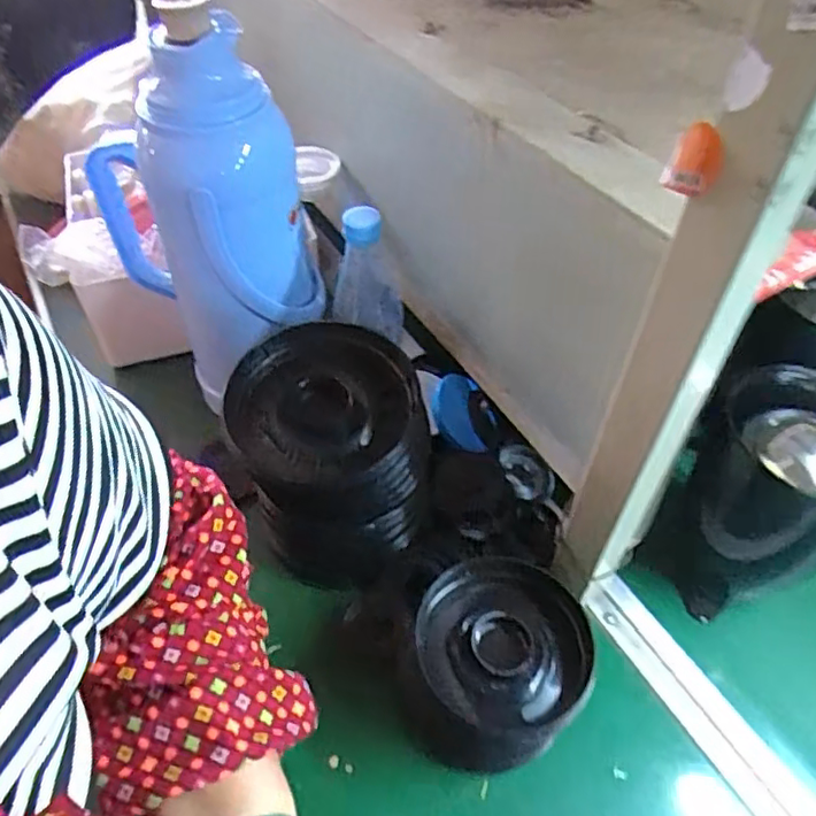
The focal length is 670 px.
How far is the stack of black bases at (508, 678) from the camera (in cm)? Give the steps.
Endpoints: (493, 556), (493, 774)
Real span ≈ 15.8 cm
Span in pixels = 774 − 556 = 218 px
Distance from the camera = focal length × real span / span in pixels = 670 × 15.8 / 218 = 48.6 cm
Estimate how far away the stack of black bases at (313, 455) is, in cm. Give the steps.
Endpoints: (325, 321), (325, 587)
Real span ≈ 21.0 cm
Span in pixels = 587 − 321 = 266 px
Distance from the camera = focal length × real span / span in pixels = 670 × 21.0 / 266 = 52.9 cm
